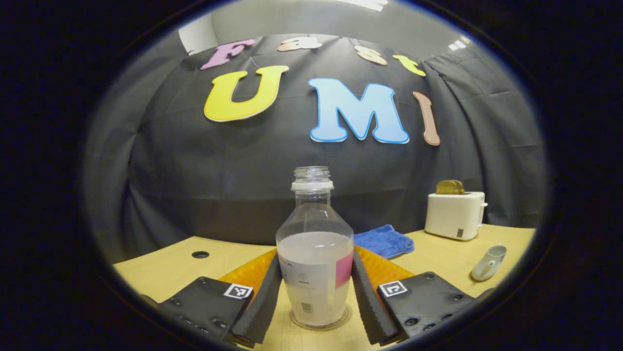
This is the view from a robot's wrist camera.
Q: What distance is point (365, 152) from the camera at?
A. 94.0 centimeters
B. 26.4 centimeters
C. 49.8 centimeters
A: C.
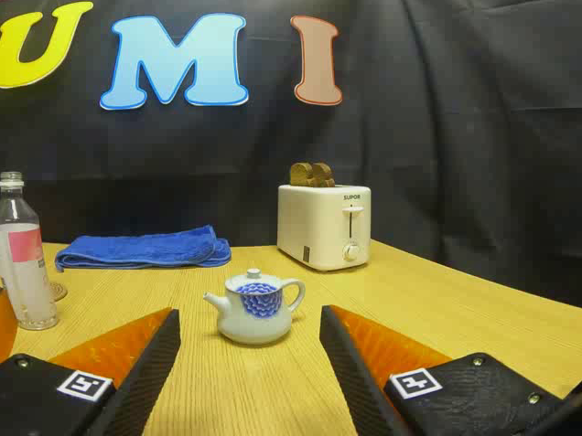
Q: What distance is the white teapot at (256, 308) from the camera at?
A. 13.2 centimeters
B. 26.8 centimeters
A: B.
